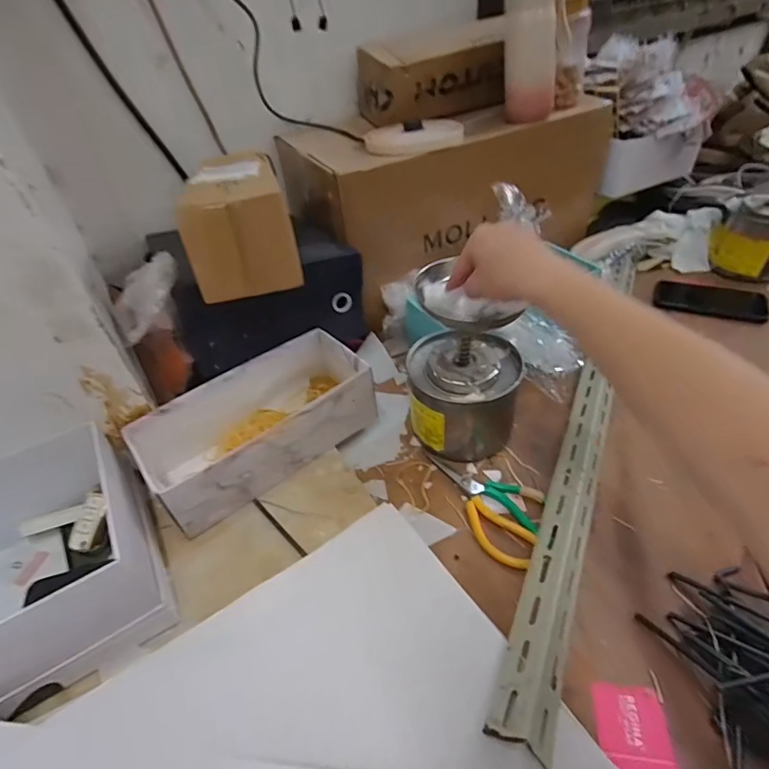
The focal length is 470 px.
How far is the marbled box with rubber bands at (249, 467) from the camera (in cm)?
59.7
